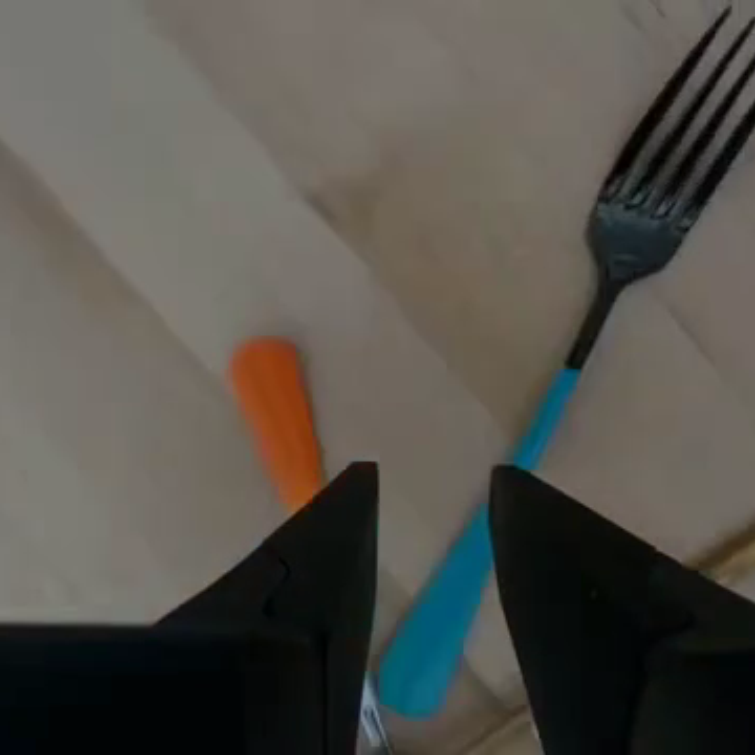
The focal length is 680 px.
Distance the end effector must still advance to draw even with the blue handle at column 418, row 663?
Estimated 4.3 centimetres.
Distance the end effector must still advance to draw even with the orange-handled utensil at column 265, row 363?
Estimated 6.2 centimetres.
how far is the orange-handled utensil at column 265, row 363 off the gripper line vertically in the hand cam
Target offset 0.3 centimetres up.
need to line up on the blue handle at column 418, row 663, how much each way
Shift it 0.1 centimetres to the left and 7.2 centimetres down.
